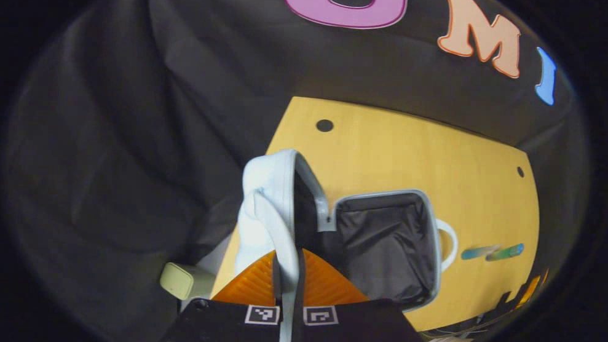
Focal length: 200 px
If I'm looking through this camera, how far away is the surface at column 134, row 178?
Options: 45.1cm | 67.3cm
45.1cm
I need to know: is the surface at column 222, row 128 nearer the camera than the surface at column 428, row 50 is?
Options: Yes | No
No
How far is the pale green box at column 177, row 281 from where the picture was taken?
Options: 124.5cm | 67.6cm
67.6cm
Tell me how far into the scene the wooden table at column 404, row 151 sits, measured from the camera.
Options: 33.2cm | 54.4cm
54.4cm
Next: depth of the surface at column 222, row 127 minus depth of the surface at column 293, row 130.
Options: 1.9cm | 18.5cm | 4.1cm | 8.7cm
18.5cm
